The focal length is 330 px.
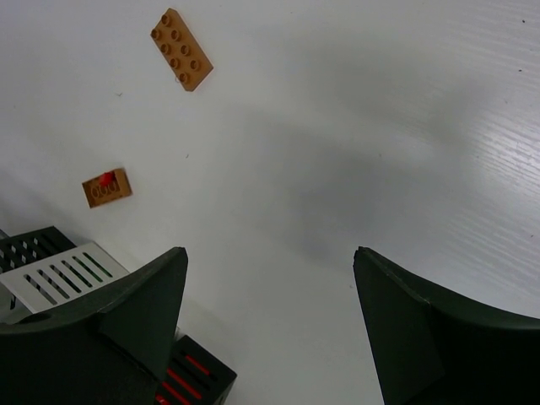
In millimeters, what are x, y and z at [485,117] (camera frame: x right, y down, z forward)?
(131, -55, 205)

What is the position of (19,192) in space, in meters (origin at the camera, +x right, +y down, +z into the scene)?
(-0.368, -0.020, 0.470)

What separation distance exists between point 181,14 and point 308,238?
8.79 inches

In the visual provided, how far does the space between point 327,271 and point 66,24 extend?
376 millimetres

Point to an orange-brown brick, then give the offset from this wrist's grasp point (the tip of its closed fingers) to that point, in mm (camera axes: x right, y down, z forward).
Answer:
(181, 50), offset (-78, -156, 134)

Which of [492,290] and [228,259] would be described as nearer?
[492,290]

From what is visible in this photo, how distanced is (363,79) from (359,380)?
24.6 cm

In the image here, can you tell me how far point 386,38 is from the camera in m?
0.220

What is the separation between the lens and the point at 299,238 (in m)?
0.283

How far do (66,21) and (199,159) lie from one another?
223 millimetres

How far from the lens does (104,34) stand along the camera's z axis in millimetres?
333

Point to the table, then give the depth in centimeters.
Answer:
(380, 126), 23.4 centimeters

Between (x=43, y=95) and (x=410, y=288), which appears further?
(x=43, y=95)

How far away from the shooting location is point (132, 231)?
1.238 feet

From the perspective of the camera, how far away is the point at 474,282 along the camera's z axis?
0.748ft

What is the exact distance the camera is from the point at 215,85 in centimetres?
28.7

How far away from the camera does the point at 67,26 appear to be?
0.354 m

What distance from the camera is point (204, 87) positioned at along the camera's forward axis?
0.962ft

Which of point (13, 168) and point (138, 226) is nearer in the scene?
point (138, 226)
